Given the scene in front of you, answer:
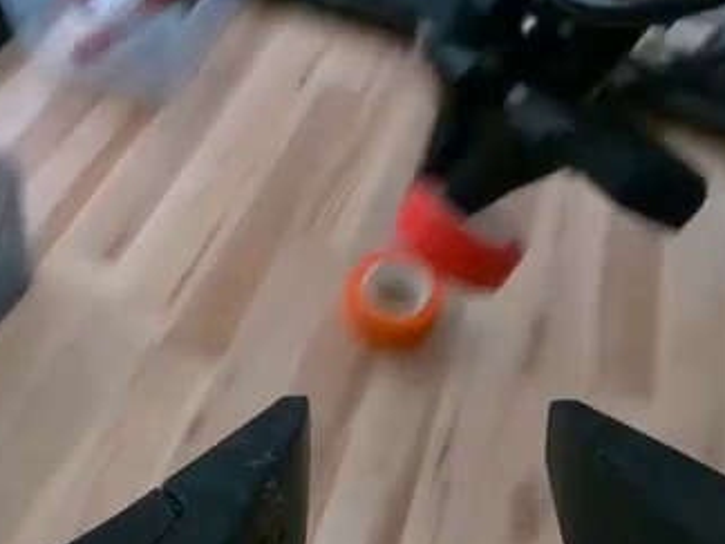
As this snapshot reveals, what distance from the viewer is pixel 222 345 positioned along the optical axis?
444mm

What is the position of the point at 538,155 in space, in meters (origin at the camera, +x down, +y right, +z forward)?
(-0.050, 0.075, 0.315)

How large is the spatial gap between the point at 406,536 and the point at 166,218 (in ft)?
0.875

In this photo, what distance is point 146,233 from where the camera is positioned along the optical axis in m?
0.491

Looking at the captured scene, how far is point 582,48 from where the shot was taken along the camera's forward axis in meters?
0.307

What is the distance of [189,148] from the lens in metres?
0.550

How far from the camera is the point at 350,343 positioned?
1.508ft

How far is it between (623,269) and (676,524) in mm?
499

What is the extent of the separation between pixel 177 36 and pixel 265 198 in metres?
0.135

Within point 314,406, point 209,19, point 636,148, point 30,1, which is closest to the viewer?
point 636,148

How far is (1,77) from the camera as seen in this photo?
22.34 inches

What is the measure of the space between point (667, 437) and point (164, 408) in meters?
0.310

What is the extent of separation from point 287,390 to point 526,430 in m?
0.148

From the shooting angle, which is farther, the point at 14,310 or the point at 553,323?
the point at 553,323

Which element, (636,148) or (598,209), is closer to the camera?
(636,148)

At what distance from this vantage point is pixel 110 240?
483mm

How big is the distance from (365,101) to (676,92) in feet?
0.955

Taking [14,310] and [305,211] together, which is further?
[305,211]

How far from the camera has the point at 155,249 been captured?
0.484 m

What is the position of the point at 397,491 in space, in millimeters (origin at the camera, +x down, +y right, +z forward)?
(124, 19, 401)

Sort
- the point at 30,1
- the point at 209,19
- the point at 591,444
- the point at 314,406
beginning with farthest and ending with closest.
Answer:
the point at 209,19 > the point at 30,1 > the point at 314,406 > the point at 591,444

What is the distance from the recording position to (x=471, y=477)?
0.413 meters

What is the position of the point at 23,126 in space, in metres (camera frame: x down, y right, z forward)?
(-0.106, -0.249, 0.538)
